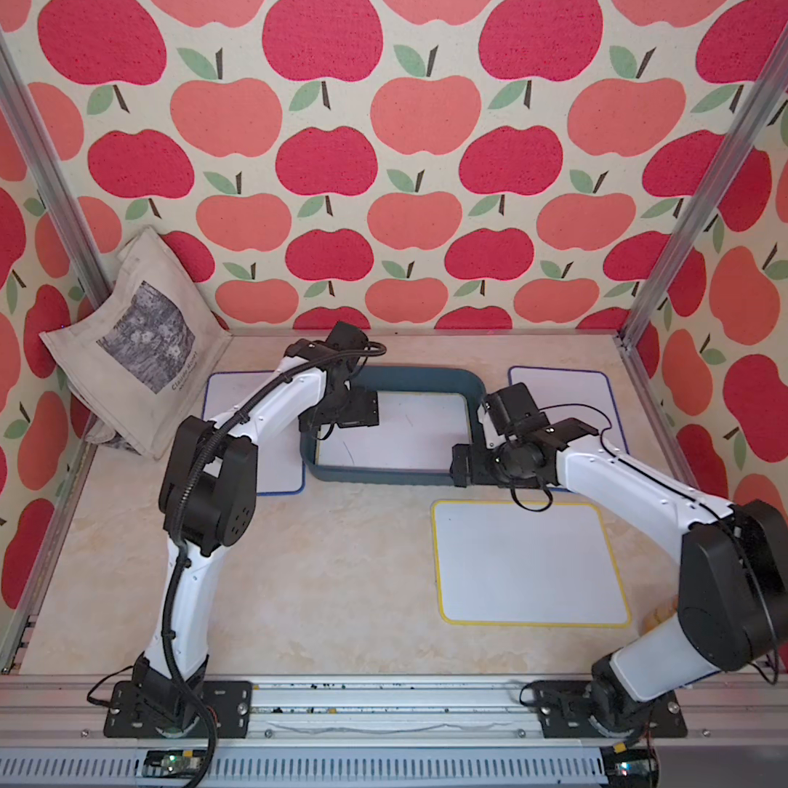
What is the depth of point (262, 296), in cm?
120.2
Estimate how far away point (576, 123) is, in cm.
91.9
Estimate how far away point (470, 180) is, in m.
1.005
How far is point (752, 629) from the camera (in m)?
0.450
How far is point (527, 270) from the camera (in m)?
1.155
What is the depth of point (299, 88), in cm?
88.6
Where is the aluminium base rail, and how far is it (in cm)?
(347, 739), 73.8 cm
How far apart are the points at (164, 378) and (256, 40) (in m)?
0.605
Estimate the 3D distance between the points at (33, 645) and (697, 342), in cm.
127.8
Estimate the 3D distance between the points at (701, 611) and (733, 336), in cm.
66.8
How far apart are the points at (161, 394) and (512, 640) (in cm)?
74.8
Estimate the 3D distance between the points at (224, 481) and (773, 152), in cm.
99.0
